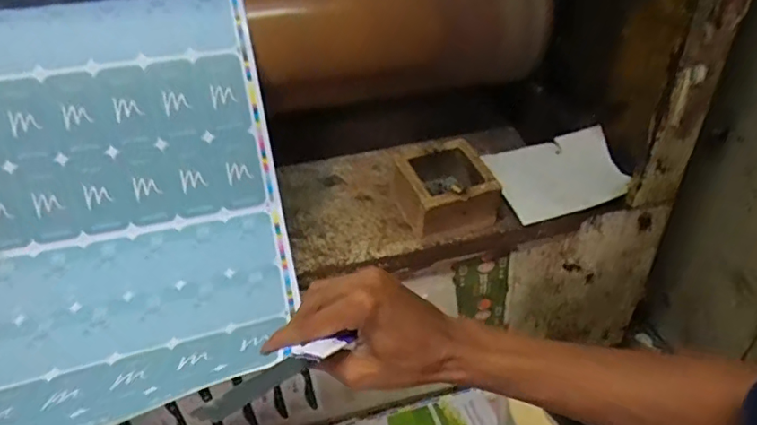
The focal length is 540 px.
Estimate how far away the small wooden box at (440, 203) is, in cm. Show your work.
Edges: (391, 187), (501, 188)
True size ≈ 16.3 cm
Size in pixels = sqrt((501 - 391)^2 + (188 - 187)^2) = 110 px
Distance = focal length * true size / size in pixels = 540 * 16.3 / 110 = 80.0 cm
